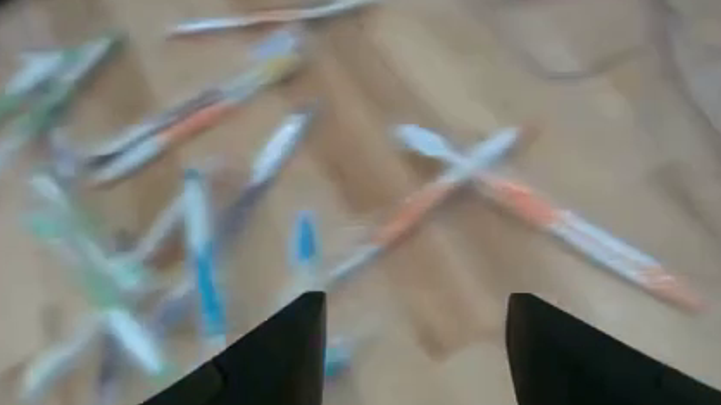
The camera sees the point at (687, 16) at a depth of 34.0 cm.
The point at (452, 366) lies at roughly 29.2 cm from the camera.
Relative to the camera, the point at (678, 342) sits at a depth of 26.5 cm.
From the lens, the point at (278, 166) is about 38.2 cm away.
